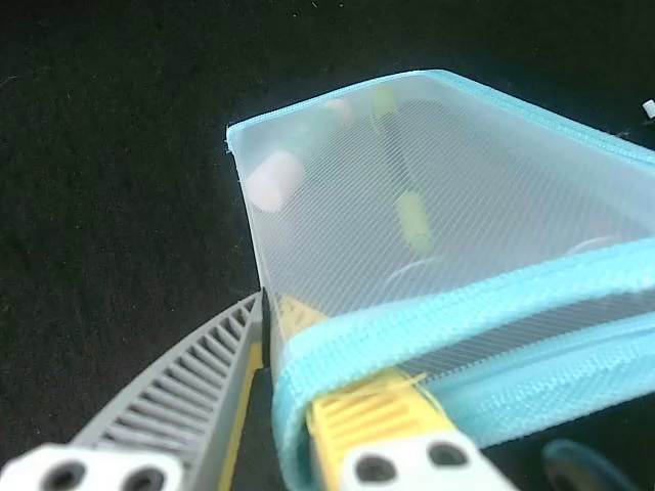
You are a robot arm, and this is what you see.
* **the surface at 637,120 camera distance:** 10 inches.
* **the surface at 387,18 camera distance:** 11 inches.
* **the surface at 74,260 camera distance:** 11 inches.
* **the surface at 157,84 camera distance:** 11 inches.
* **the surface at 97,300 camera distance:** 11 inches.
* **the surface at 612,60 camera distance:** 10 inches.
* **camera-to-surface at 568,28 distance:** 11 inches.
